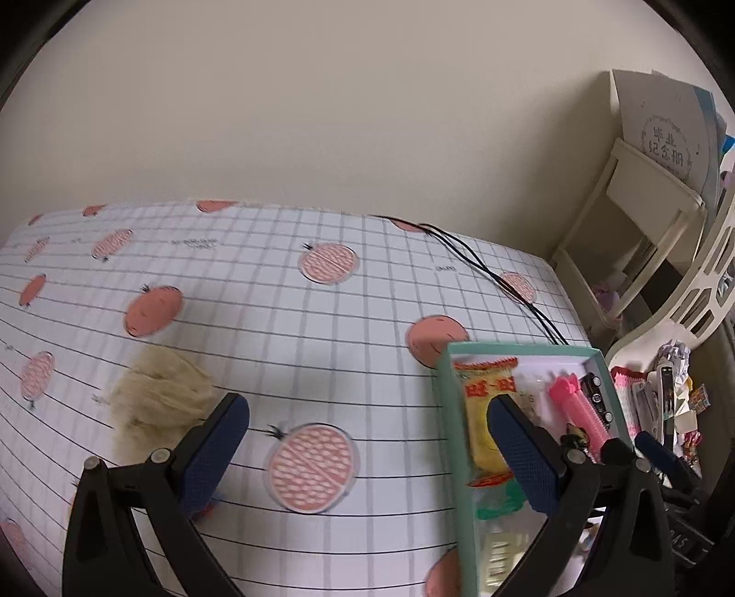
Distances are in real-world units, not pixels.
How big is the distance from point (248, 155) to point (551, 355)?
489mm

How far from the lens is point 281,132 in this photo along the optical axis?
1.103 feet

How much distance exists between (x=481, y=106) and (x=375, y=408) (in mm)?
418

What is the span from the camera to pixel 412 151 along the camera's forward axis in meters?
0.367

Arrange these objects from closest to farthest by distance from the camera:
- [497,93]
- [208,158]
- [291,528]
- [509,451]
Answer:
[509,451] < [291,528] < [497,93] < [208,158]

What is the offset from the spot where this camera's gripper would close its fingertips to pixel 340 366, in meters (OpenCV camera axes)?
(-0.021, 0.007, 0.097)

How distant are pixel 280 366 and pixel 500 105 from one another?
44.6cm

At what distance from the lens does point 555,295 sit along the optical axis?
0.362m

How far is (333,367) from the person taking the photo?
22.6cm

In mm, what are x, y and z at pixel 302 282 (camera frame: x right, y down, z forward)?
(-65, -33, 278)

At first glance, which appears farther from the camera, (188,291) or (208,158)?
(208,158)

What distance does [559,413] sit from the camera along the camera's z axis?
0.226m

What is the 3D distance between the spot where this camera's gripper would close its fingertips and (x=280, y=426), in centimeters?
9.5

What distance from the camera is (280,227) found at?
0.329m

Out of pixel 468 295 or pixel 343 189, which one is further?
pixel 343 189

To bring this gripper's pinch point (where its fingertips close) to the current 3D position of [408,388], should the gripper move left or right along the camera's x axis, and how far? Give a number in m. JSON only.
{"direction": "right", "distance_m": 0.035}

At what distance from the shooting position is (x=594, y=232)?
421 millimetres

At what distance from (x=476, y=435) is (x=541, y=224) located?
1.517 feet

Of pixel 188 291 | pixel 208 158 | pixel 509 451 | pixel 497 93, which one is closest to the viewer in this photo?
pixel 509 451

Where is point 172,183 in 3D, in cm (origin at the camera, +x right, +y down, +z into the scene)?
(-33.9, -23.1, 36.8)

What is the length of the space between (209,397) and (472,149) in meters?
0.456

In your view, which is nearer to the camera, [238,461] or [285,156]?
[238,461]

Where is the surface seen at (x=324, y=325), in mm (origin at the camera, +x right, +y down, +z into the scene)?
(-38, 9, 250)

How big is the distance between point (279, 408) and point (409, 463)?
10.4cm

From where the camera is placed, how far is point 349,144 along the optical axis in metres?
0.359

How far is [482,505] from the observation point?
0.163 meters

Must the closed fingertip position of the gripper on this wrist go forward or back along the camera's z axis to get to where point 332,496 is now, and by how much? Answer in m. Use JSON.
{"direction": "forward", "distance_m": 0.031}
